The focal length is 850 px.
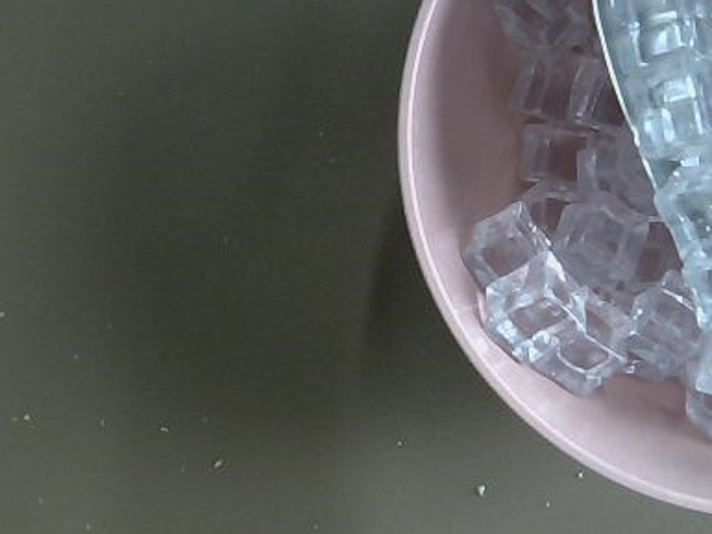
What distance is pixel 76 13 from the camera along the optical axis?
1.063 ft

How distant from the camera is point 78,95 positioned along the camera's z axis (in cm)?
32.6

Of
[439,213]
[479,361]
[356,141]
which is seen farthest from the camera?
[356,141]

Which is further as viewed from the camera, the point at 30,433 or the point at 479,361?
the point at 30,433

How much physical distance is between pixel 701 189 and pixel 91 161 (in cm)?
21.8

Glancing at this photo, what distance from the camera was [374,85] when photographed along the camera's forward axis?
12.50 inches

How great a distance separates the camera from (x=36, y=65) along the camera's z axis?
32.6cm

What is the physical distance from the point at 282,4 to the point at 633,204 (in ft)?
0.492

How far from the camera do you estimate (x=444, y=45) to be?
237mm

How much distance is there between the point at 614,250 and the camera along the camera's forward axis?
0.848 ft

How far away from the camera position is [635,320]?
25.8cm

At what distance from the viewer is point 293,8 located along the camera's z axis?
12.52 inches

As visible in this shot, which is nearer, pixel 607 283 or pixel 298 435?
pixel 607 283

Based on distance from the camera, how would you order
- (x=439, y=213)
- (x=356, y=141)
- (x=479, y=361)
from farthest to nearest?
(x=356, y=141)
(x=439, y=213)
(x=479, y=361)

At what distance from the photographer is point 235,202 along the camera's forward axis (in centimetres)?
32.3

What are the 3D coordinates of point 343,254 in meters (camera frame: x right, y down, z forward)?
(-0.005, -0.005, 0.321)

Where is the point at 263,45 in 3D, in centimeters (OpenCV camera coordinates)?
(-3.4, -8.3, 31.9)

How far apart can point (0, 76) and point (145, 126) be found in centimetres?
5.7

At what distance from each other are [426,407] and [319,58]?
5.38 inches

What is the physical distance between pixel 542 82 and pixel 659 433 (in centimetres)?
12.0

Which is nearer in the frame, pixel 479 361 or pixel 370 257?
pixel 479 361

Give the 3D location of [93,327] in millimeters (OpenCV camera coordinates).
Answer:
(-98, 23, 330)

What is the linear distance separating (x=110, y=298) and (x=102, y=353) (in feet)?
0.069
